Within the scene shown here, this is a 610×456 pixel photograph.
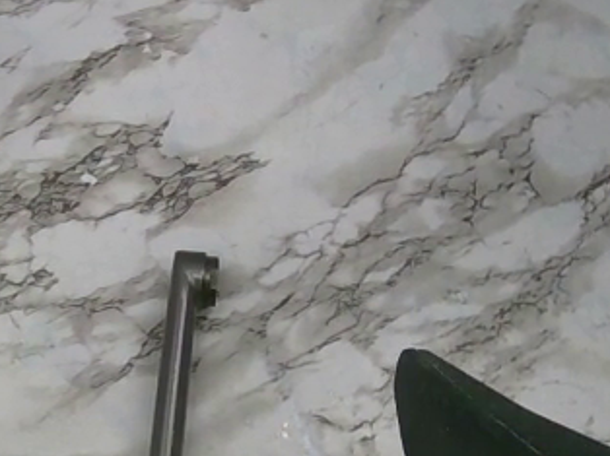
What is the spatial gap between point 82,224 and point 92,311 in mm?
47

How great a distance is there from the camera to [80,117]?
0.399 meters

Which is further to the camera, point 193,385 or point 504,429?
point 193,385

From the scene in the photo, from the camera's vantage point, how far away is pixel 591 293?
39.4cm

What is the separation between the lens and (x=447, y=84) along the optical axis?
0.437 meters

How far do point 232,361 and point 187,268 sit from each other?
0.162 feet

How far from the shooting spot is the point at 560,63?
0.453 meters

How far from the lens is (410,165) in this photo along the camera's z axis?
41.1 cm

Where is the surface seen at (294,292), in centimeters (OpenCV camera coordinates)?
(-0.6, 3.1, 37.3)

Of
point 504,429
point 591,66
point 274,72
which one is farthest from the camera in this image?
point 591,66

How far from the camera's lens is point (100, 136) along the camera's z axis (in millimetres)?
395

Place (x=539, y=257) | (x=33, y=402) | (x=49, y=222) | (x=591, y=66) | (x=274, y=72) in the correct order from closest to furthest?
(x=33, y=402) → (x=49, y=222) → (x=539, y=257) → (x=274, y=72) → (x=591, y=66)

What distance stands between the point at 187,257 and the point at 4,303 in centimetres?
9.2

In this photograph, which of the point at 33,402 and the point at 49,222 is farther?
the point at 49,222

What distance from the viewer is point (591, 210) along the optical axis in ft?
1.359

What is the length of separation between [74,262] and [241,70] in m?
0.143

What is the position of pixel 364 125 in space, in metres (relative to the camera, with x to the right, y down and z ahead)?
(0.030, -0.055, 0.419)

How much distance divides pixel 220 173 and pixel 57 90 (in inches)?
4.02

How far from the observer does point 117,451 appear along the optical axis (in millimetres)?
328

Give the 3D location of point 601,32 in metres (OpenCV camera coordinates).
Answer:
(0.167, -0.111, 0.466)

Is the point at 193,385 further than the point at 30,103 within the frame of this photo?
No

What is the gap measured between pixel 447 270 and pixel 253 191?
4.12 inches

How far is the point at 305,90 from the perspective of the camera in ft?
1.391
